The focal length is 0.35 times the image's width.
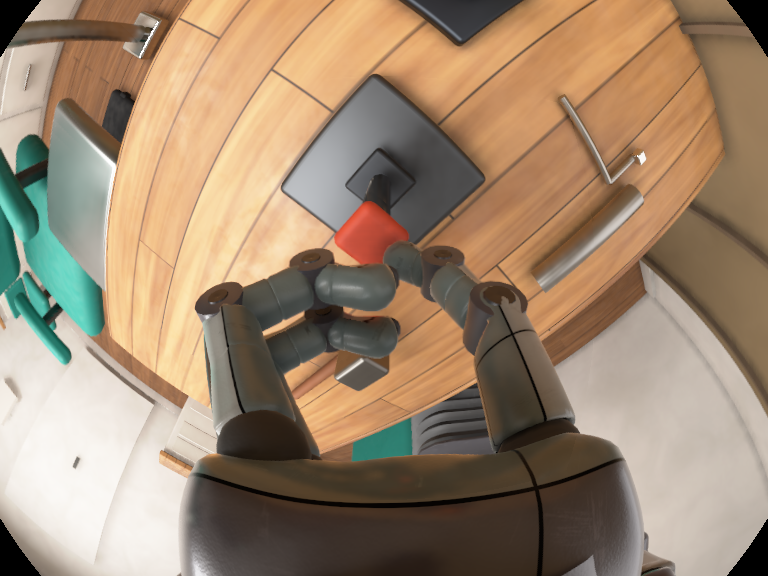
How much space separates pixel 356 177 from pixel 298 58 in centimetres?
15.3

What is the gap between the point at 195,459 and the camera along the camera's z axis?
5.163 ft

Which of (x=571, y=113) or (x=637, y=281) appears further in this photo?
(x=637, y=281)

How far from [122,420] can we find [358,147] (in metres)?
3.483

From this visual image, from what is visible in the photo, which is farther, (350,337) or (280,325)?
(280,325)

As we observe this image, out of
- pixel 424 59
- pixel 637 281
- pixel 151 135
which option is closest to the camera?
pixel 424 59

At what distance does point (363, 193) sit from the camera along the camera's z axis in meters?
0.243

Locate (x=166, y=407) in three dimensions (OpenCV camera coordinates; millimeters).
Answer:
(-2552, 1402, 2219)

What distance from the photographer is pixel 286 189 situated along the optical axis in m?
0.259

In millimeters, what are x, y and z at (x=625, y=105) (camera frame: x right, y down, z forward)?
(310, -235, 188)

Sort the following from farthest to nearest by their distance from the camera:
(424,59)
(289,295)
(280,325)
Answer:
1. (280,325)
2. (424,59)
3. (289,295)

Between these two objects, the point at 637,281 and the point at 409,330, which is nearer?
the point at 409,330

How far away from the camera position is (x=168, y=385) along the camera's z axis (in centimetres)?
206.5

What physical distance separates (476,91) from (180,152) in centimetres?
35.9

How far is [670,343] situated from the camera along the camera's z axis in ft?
3.154

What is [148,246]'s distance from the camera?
1.059 feet

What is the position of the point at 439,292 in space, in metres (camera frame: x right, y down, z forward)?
(0.021, 0.002, 0.099)

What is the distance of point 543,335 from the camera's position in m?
0.410

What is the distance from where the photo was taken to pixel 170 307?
1.298 ft

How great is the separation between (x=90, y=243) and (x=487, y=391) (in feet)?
2.271

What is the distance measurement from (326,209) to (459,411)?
1.840ft

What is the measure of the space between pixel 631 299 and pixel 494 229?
1.856 metres

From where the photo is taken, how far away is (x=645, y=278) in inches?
45.67
